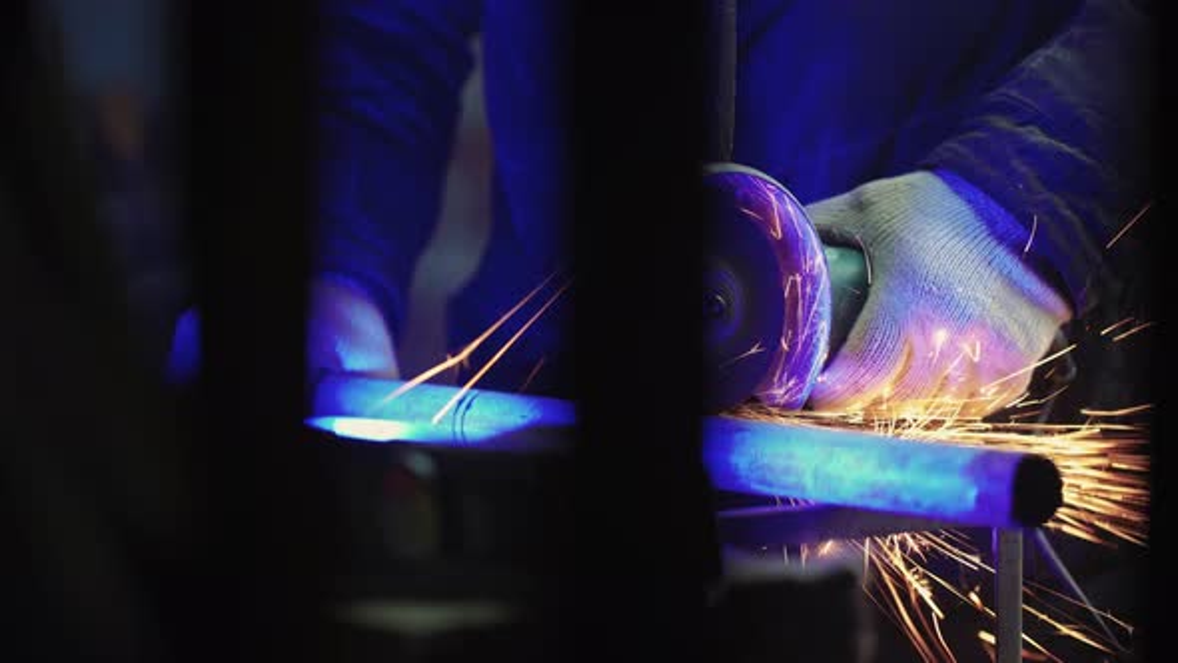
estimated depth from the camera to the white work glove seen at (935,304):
940 mm
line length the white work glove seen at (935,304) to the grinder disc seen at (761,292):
142 mm
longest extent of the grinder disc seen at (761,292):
120 mm
